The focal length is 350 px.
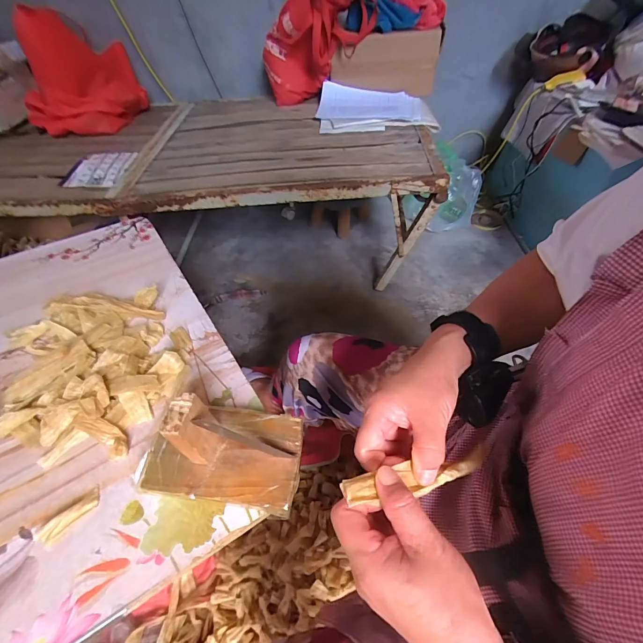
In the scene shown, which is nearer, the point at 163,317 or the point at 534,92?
the point at 163,317

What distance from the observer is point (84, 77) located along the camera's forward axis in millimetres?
1102

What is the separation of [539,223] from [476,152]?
436 millimetres

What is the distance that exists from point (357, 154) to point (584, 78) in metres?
0.739

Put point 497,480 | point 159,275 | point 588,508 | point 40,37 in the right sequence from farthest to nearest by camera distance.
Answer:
1. point 40,37
2. point 159,275
3. point 497,480
4. point 588,508

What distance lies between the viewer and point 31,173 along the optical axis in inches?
41.11

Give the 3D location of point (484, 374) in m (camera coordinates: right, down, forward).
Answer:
(0.152, 0.049, 0.326)

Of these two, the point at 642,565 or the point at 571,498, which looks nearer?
the point at 642,565

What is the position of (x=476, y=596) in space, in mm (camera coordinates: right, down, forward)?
(89, 159, 202)

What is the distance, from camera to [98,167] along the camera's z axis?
1.041 m

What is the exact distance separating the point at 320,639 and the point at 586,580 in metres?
0.234

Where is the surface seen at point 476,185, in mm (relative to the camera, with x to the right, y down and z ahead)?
(494, -436, 1116)

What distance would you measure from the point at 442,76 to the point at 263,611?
1.330 m

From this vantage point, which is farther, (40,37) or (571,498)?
(40,37)

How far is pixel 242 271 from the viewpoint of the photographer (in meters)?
1.225

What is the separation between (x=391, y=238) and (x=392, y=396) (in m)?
1.022

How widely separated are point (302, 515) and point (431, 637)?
487 millimetres

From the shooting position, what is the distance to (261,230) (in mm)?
1327

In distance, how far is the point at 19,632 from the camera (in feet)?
0.872

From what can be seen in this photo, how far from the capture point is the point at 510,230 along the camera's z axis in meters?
1.214

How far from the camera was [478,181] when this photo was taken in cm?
111.2

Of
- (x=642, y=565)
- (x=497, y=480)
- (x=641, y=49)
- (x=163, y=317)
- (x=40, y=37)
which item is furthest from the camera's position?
(x=40, y=37)

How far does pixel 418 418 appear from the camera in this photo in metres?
0.268
